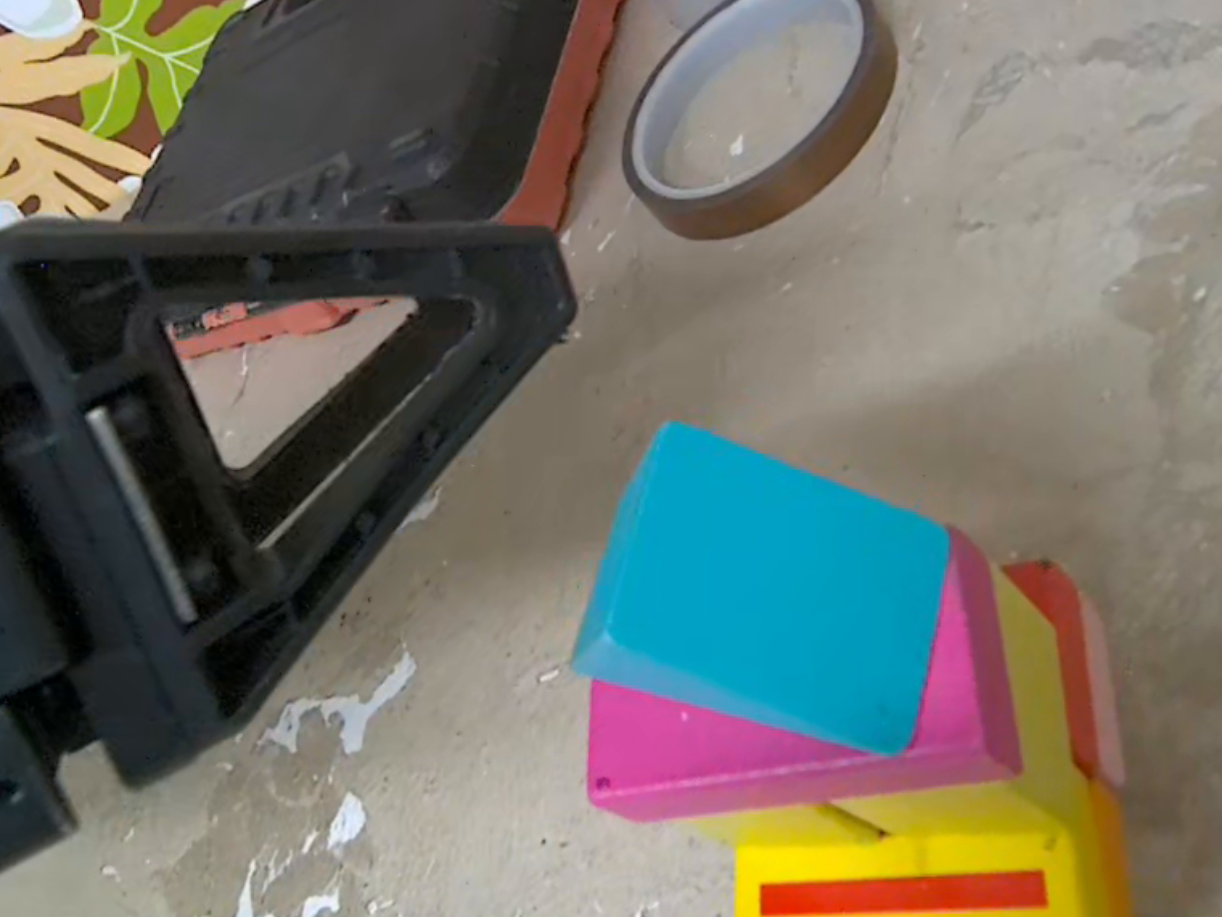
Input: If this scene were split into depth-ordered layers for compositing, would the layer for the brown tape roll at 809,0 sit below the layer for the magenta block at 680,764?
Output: yes
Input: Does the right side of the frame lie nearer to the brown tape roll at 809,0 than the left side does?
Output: yes
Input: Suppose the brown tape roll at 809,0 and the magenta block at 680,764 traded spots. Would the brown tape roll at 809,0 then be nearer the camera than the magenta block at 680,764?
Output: yes
